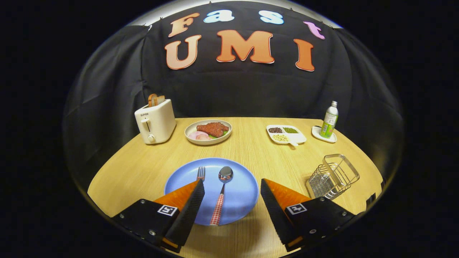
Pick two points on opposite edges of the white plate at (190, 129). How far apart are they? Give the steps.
Physical size ≈ 20.2 cm
Edge pixels: (184, 132), (231, 132)
Size in pixels = 231 - 184 = 47 px
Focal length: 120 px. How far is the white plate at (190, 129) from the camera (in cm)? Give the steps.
Depth = focal length · physical size / size in pixels = 120 · 20.2 / 47 = 51.6 cm
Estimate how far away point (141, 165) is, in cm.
29.4
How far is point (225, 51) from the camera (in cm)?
54.4
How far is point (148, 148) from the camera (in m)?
0.389
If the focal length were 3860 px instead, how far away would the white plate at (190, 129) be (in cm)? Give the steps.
Depth = focal length · physical size / size in pixels = 3860 · 20.2 / 47 = 1659.0 cm
